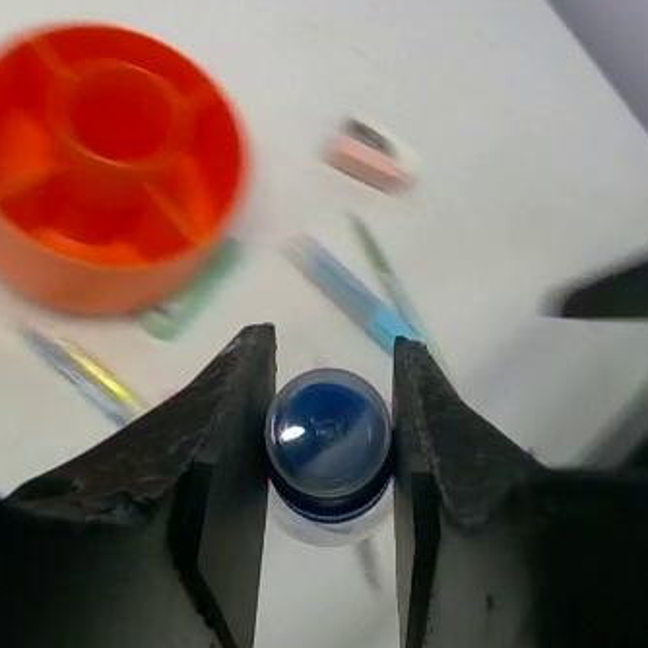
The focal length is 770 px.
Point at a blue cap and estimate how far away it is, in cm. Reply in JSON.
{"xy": [328, 423], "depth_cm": 12.5}
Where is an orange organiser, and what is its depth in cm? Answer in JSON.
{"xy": [107, 196], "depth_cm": 39.0}
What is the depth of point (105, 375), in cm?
43.6
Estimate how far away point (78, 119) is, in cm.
38.2
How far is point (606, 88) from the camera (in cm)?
78.1
